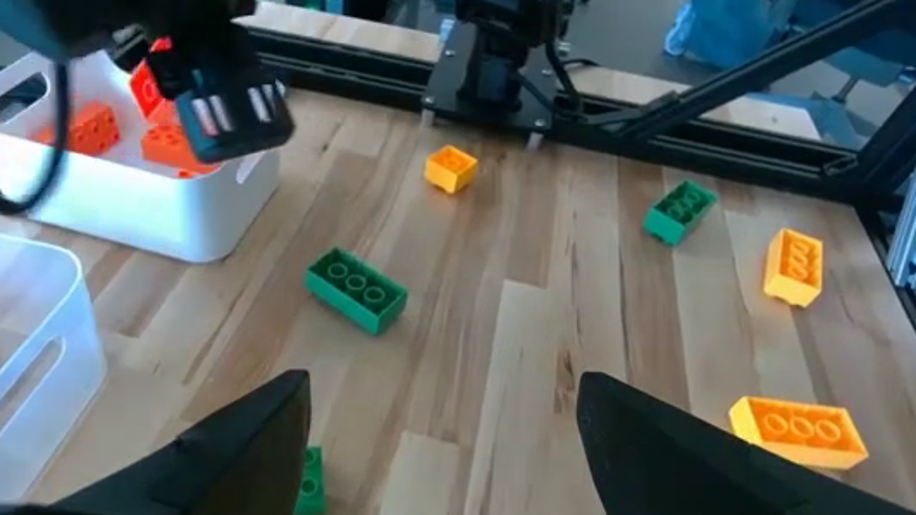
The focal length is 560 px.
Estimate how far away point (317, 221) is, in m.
0.439
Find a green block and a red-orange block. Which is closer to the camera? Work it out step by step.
Green block: at (362, 295), depth ~ 37.0 cm
Red-orange block: at (164, 142), depth ~ 44.9 cm
Compare the depths: 37.0 < 44.9
Closer to the camera: green block
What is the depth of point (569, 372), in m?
0.366
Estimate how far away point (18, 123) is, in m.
0.409
